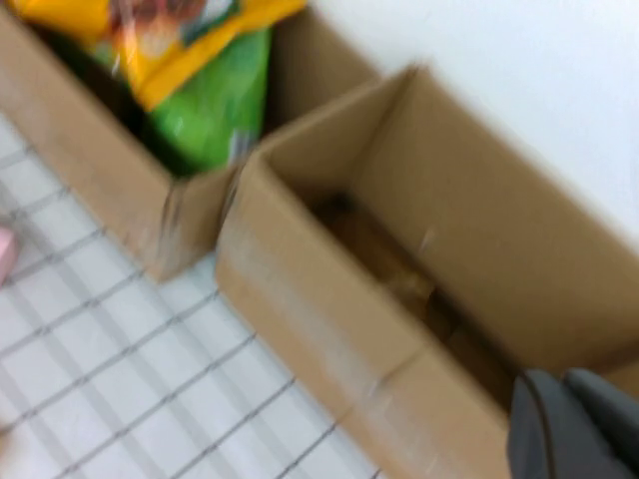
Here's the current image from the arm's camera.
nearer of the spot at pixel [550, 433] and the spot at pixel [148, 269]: The spot at pixel [550, 433].
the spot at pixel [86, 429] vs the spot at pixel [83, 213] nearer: The spot at pixel [86, 429].
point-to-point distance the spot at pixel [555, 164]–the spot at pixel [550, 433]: 0.38 m.
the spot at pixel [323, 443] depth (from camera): 0.47 m.
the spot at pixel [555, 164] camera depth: 0.43 m.
